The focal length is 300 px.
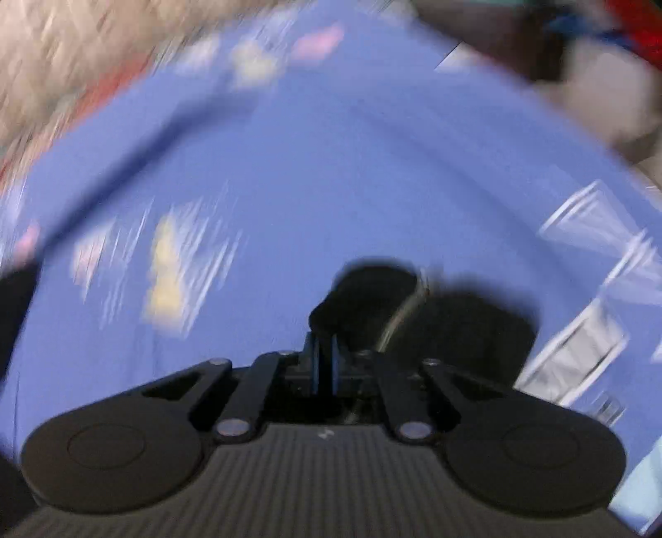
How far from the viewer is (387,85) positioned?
13.25 inches

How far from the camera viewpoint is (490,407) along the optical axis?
59 millimetres

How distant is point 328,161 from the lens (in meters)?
0.280

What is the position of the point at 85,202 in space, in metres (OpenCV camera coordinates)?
(-0.346, -0.092, 0.343)

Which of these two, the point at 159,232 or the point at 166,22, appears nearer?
the point at 159,232

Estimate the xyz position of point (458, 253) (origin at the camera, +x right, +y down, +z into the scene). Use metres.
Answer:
(0.085, -0.008, 0.183)

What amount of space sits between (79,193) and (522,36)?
27.57 inches

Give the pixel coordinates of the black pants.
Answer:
(372, 298)

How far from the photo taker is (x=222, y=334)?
0.603 feet

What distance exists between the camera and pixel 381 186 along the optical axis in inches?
9.40

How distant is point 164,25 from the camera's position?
761 mm

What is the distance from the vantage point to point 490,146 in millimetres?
231

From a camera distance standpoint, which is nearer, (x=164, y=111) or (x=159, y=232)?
(x=159, y=232)

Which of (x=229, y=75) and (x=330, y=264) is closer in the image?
(x=330, y=264)

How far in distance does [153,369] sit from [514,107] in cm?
41.6

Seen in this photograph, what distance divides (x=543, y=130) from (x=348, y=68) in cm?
27.6

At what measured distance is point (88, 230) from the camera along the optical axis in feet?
1.080

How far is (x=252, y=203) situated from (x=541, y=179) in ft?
0.810
